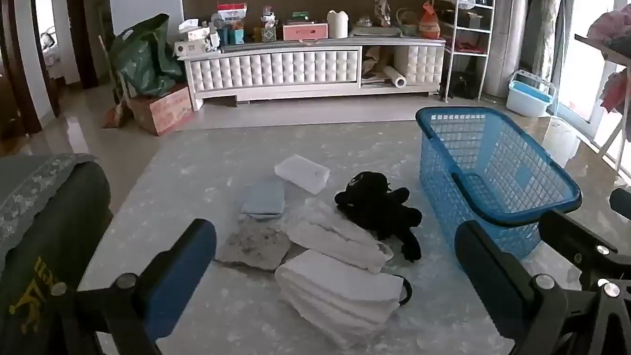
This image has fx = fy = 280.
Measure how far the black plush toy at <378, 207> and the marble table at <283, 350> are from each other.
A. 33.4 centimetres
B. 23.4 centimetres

B

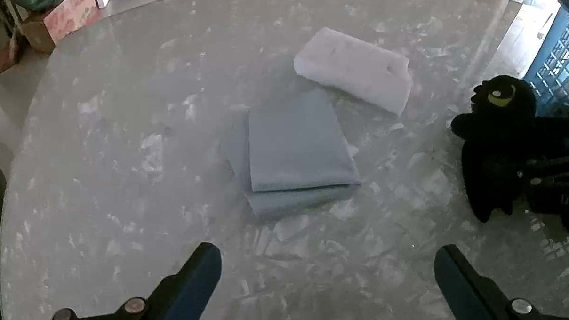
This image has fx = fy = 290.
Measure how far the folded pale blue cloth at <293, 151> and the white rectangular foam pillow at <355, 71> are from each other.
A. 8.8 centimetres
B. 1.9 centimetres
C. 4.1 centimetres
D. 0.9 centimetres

A

